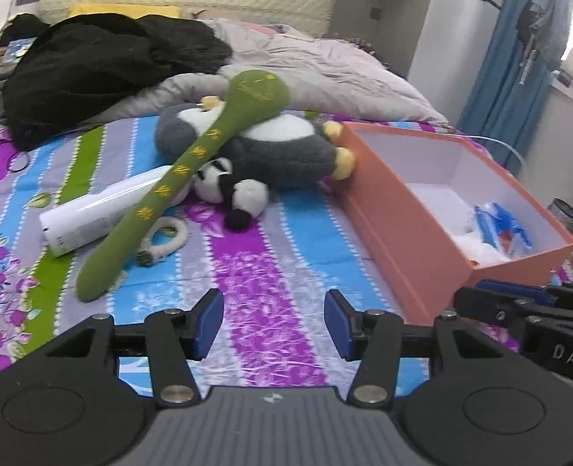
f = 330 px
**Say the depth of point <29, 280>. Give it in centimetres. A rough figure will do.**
28 cm

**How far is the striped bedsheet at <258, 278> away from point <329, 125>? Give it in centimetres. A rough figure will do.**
32 cm

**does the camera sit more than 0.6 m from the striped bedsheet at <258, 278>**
no

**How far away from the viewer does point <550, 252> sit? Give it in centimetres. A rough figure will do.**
33 cm

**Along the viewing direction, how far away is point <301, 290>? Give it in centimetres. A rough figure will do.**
37 cm

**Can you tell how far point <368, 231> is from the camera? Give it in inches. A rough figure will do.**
18 in

